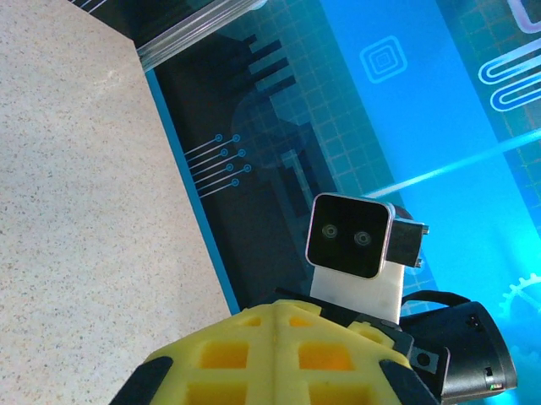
Measured from the camera, the closer of the spot at x=396, y=136 and the spot at x=279, y=309 is the spot at x=279, y=309.
The distance between the lens and the spot at x=41, y=178 is 404 mm.
The distance from the camera to the spot at x=303, y=258 is 708 mm.
The distance between the lens and the spot at x=513, y=150 is 590 mm.
For the spot at x=129, y=244 versus the spot at x=381, y=20, closer to the camera is the spot at x=129, y=244.
Measured point to point, the spot at x=303, y=258 and the spot at x=129, y=244 are 357 mm apart.
distance from the spot at x=41, y=178 to the spot at x=381, y=20 is roughly 654 mm
